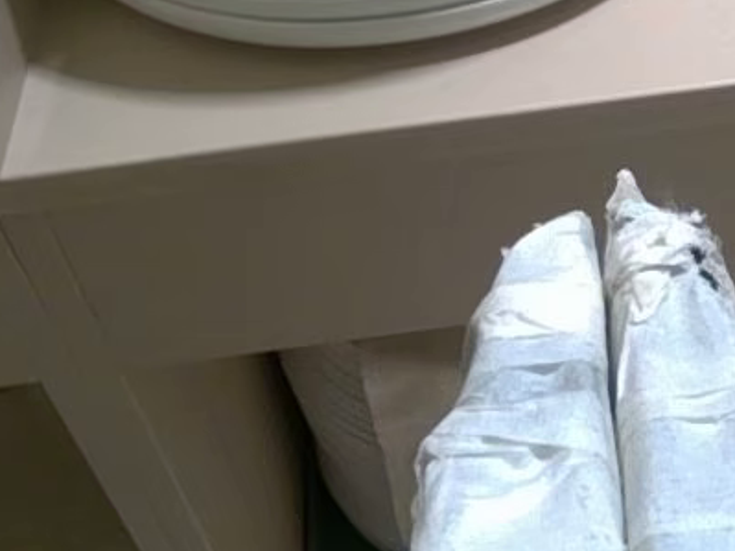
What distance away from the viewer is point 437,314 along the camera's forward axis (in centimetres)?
40.3

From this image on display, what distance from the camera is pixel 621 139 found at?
346 mm

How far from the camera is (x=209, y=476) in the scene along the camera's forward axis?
540mm

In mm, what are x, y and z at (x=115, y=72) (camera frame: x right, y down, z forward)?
(-76, -62, 378)

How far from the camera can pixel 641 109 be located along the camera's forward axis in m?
0.338

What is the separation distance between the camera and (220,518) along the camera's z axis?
0.546 meters

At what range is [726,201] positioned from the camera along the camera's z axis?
36.3 centimetres

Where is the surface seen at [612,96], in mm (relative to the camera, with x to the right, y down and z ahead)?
(72, -51, 336)

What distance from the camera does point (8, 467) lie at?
798 mm

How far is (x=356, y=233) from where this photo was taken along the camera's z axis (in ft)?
1.228

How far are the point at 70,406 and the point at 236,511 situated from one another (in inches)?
6.02

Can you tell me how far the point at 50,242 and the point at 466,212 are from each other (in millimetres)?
128

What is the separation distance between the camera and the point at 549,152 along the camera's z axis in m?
0.349

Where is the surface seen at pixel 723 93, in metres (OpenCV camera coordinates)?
(0.104, -0.053, 0.335)
